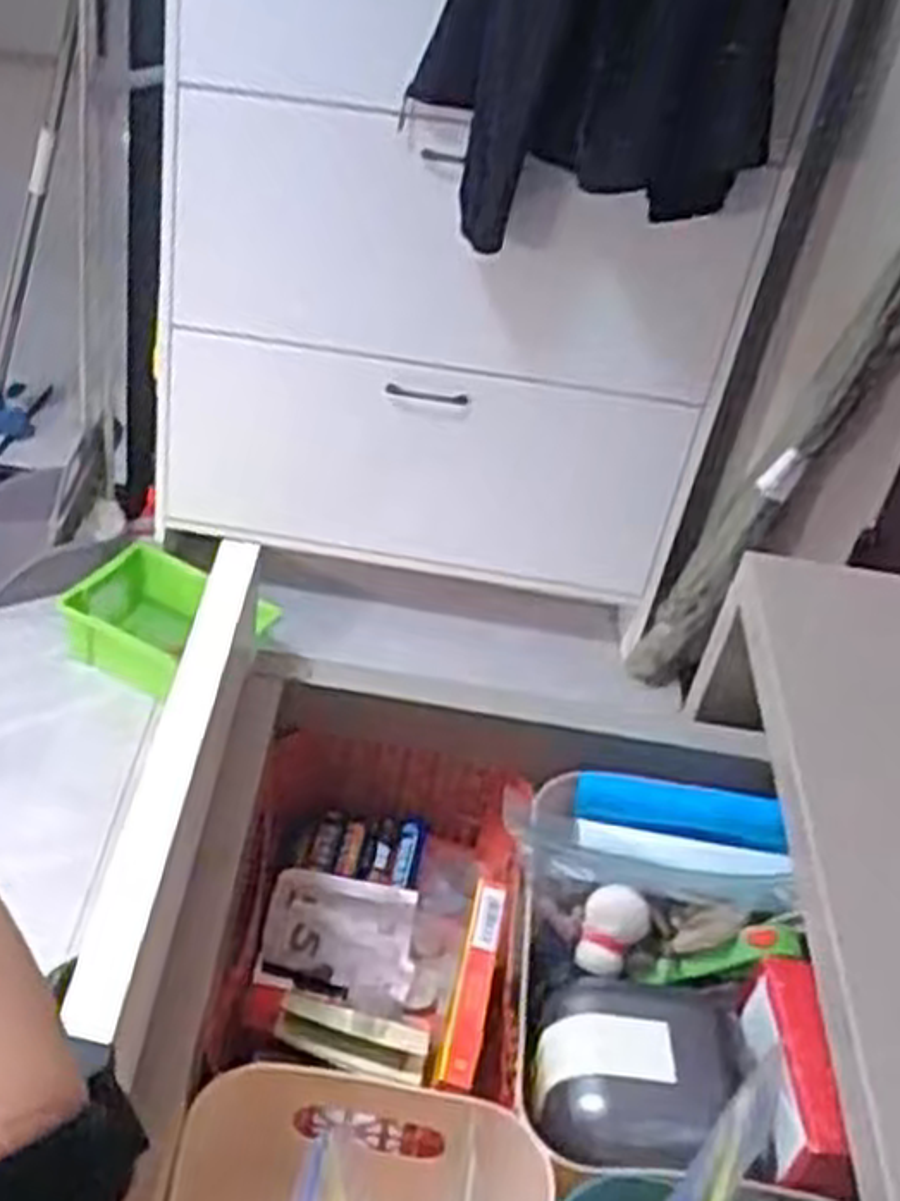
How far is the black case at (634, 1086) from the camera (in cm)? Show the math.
Endpoints: (530, 1074), (741, 1074)
Physical size ≈ 7.8 cm
Size in the image = 741 − 530 = 211 px
Focal length ≈ 1270 px
Depth = focal length × physical size ÷ size in the image = 1270 × 7.8 ÷ 211 = 46.9 cm
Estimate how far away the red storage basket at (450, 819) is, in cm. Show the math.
Endpoints: (356, 738), (325, 1065)
Physical size ≈ 14.6 cm
Size in the image = √((356 − 325)² + (1065 − 738)²) = 328 px
Depth = focal length × physical size ÷ size in the image = 1270 × 14.6 ÷ 328 = 56.5 cm
